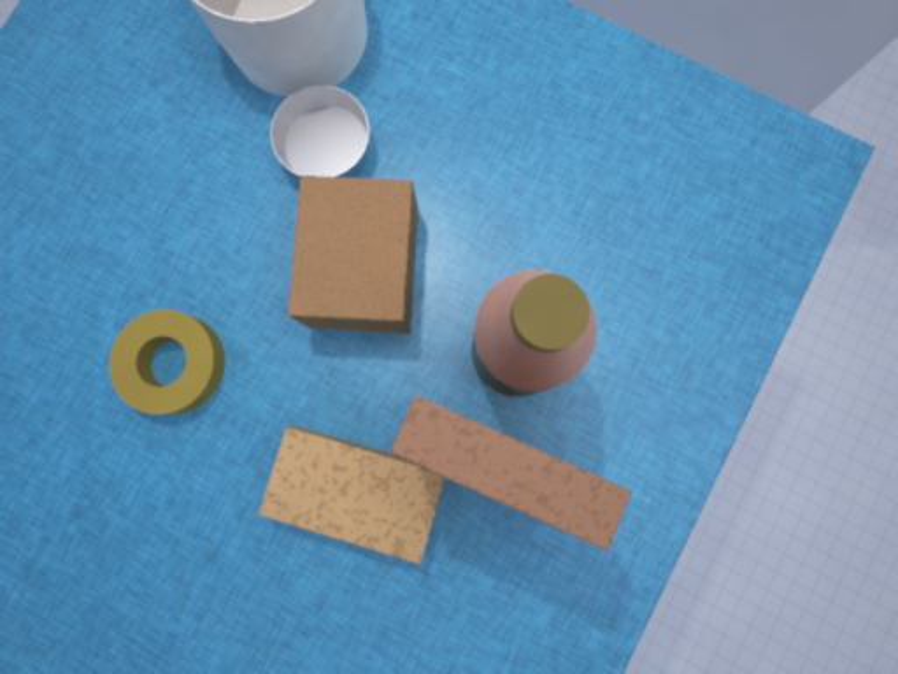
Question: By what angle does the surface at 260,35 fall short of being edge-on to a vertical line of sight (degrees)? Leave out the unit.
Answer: 1

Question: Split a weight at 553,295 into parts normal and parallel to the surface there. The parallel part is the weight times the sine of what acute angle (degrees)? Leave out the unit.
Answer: 0

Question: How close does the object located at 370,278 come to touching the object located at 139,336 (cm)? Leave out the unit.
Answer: 5.8

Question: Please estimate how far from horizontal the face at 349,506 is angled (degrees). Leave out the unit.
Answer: 0

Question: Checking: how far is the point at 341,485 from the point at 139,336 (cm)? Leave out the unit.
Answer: 16.0

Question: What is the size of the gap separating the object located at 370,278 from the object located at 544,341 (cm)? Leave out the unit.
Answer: 4.1

